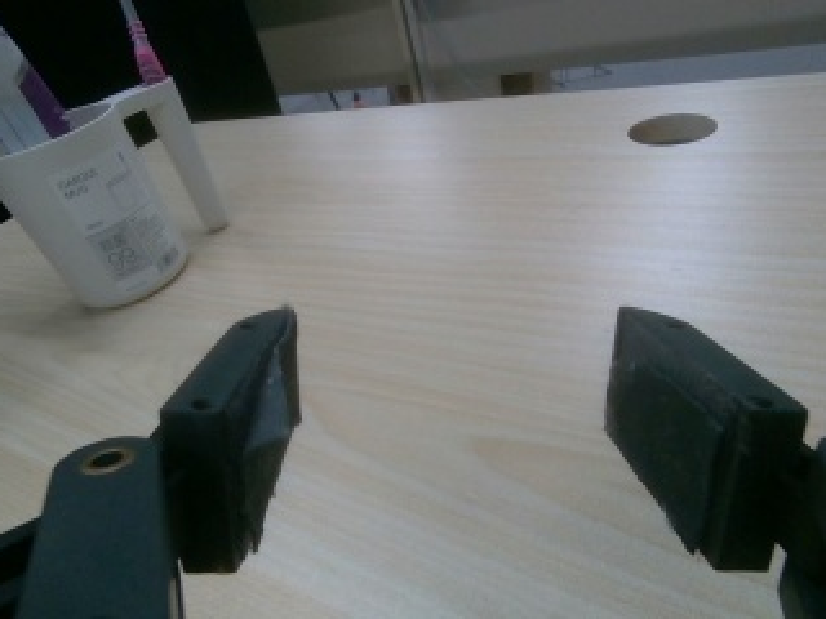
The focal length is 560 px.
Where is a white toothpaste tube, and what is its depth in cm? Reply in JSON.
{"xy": [19, 109], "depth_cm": 28.8}
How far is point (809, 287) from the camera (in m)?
0.20
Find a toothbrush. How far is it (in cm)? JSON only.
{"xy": [153, 73], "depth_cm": 32.7}
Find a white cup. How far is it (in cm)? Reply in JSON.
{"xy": [73, 186], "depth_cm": 28.1}
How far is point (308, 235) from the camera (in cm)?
34.0
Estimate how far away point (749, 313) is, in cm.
20.0
